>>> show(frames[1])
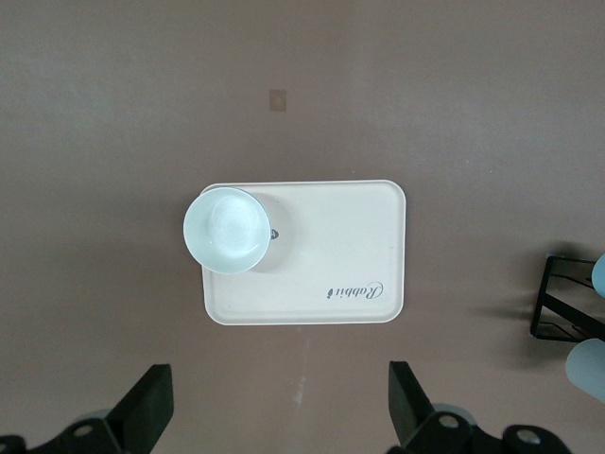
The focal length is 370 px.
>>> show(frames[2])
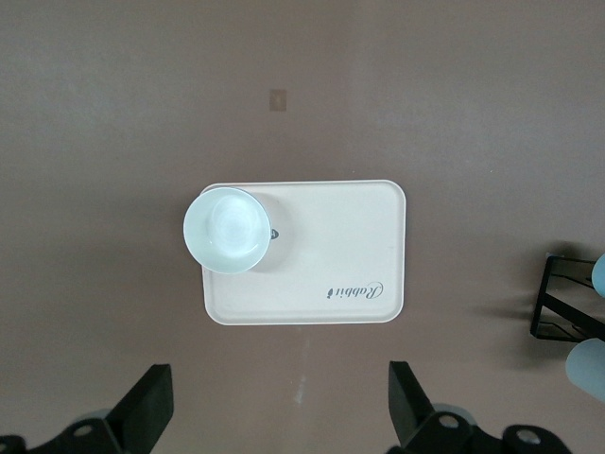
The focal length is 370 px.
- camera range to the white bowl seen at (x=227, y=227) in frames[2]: 53.6 cm
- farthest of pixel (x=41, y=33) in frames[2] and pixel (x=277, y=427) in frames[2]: pixel (x=277, y=427) in frames[2]
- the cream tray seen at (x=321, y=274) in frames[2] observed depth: 56.5 cm
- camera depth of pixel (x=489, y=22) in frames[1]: 49.7 cm
